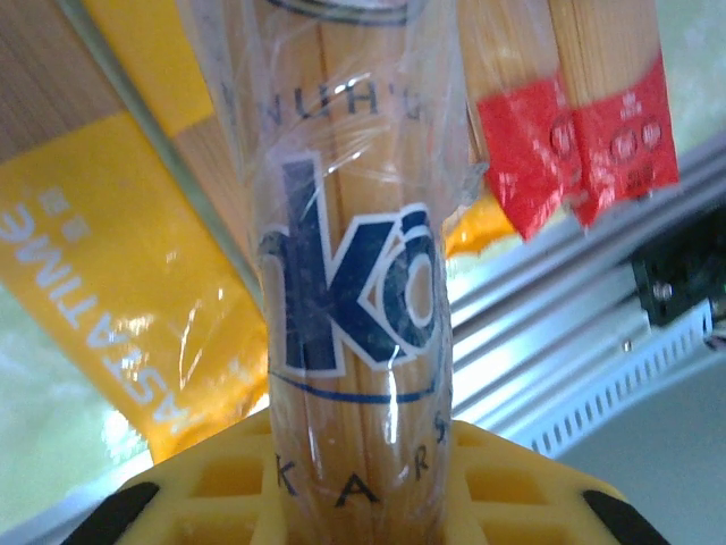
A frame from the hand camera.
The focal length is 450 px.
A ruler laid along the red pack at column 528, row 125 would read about 7.2 centimetres.
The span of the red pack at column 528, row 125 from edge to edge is 4.8 centimetres.
